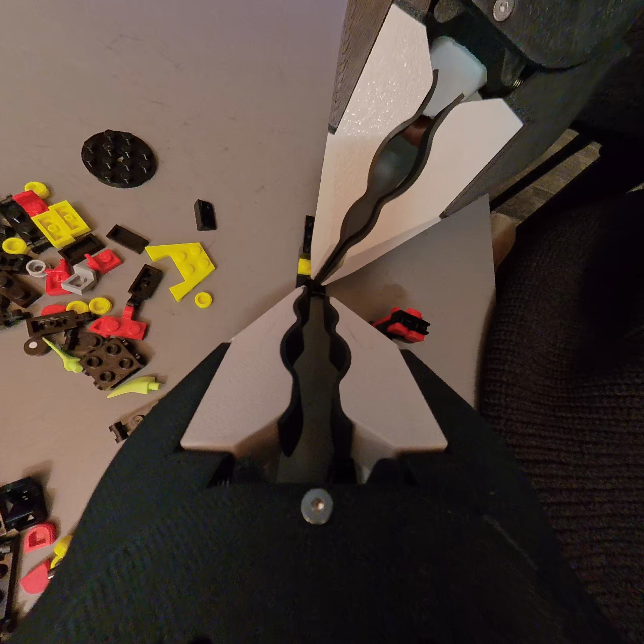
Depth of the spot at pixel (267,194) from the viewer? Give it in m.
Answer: Looks like 0.165 metres.
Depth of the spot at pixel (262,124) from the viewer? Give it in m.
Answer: Looks like 0.175 metres.
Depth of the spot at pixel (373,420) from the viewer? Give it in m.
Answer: Looks like 0.070 metres.
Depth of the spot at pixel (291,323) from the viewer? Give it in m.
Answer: Looks like 0.107 metres.
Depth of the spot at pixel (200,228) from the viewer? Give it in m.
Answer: Looks like 0.145 metres.
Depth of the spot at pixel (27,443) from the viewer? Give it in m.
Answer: Looks like 0.108 metres.
